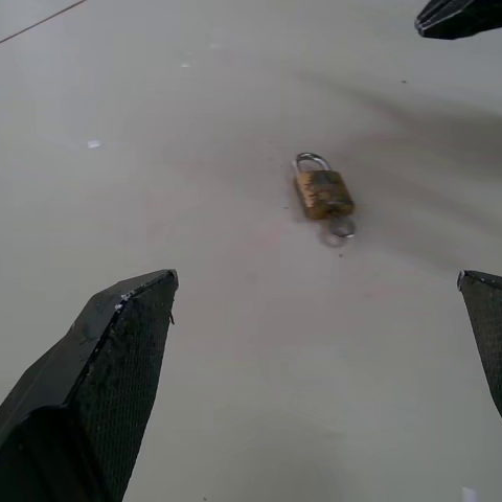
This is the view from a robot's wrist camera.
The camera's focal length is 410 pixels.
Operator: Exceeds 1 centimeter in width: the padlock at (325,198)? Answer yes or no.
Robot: Yes.
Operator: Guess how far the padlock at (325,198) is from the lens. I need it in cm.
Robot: 18.8 centimeters.
